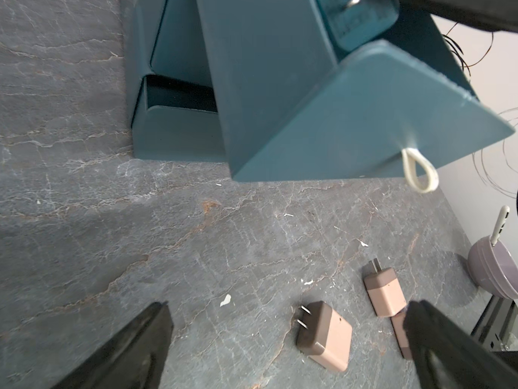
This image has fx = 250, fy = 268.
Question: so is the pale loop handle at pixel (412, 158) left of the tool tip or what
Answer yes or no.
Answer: No.

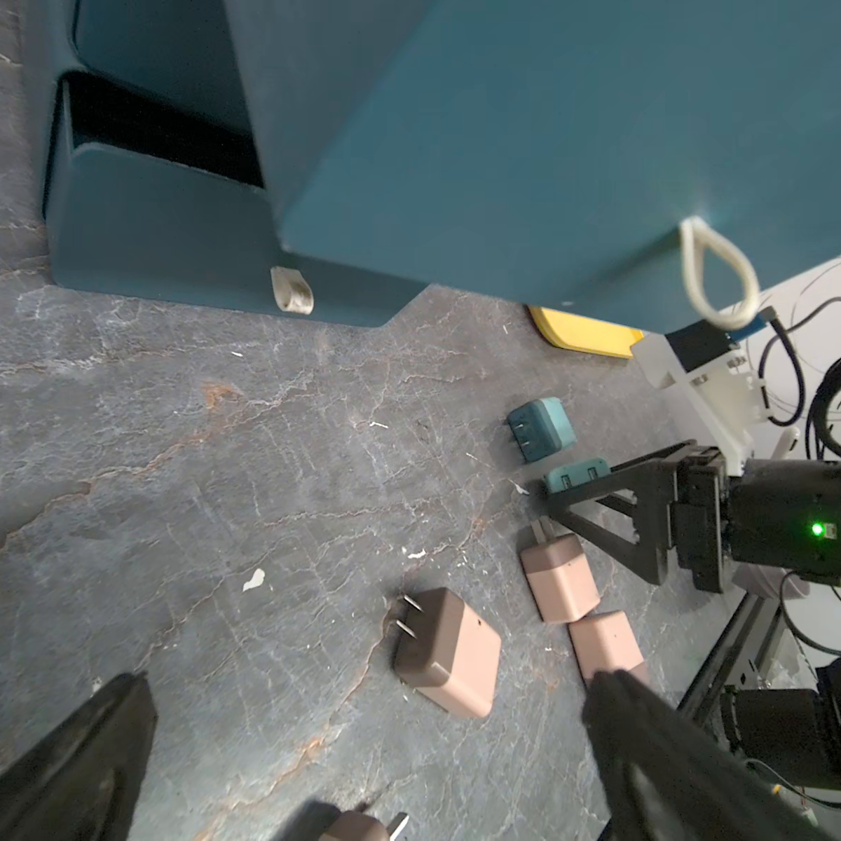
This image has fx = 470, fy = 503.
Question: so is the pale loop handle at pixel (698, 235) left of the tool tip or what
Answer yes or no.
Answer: No.

